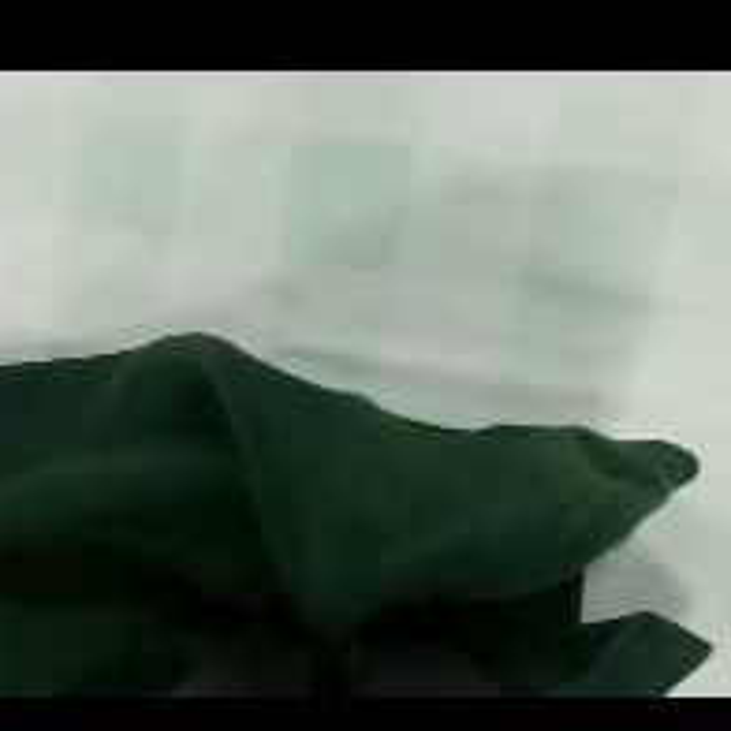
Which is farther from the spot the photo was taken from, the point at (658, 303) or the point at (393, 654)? point at (658, 303)
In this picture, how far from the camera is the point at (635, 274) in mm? 261
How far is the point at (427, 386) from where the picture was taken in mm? 276
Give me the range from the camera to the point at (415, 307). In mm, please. 276
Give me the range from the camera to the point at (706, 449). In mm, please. 259
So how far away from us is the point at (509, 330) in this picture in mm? 270
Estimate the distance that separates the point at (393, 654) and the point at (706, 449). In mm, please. 153
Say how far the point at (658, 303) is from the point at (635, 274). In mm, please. 11
